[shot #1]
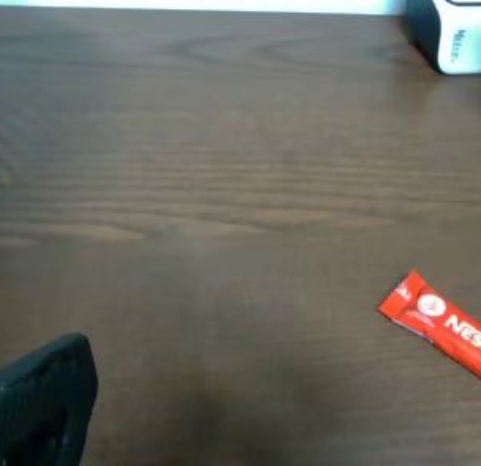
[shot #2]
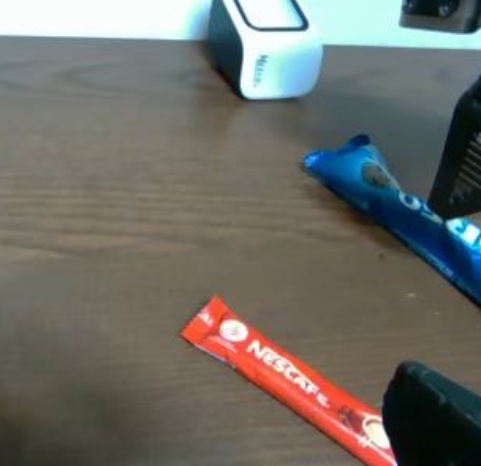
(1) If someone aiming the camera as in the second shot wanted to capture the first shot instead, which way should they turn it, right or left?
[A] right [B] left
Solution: [B]
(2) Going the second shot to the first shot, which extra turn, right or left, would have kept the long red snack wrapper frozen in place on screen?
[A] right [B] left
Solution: [A]
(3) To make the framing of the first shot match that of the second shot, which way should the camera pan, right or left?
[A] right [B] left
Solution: [A]
